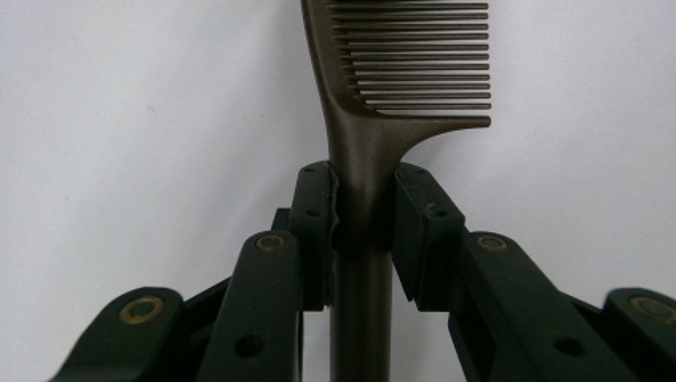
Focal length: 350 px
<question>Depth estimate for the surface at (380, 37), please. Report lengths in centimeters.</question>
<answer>9.3 centimetres</answer>
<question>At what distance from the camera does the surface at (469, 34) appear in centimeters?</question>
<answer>10.0 centimetres</answer>
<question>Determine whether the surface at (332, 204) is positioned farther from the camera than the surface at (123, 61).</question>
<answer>No</answer>
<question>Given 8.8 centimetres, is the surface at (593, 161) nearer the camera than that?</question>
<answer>No</answer>
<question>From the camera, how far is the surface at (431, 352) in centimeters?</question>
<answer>12.8 centimetres</answer>
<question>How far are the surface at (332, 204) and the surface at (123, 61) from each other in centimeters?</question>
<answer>10.1 centimetres</answer>
